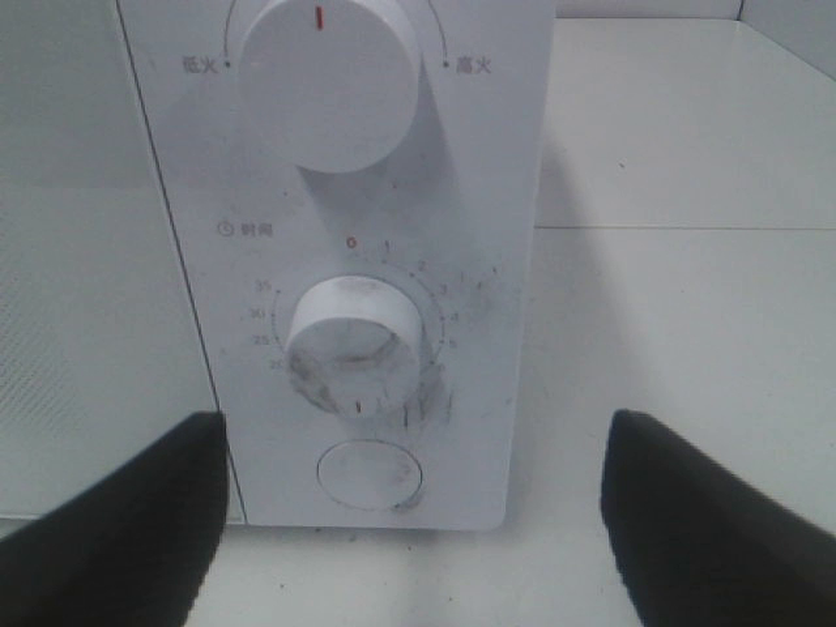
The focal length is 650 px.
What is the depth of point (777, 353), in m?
0.344
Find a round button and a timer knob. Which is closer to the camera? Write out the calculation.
Round button: at (370, 473), depth ≈ 22.0 cm
Timer knob: at (354, 348), depth ≈ 16.9 cm
Depths: 16.9 < 22.0
Closer to the camera: timer knob
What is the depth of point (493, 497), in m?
0.226
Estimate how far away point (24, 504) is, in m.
0.237
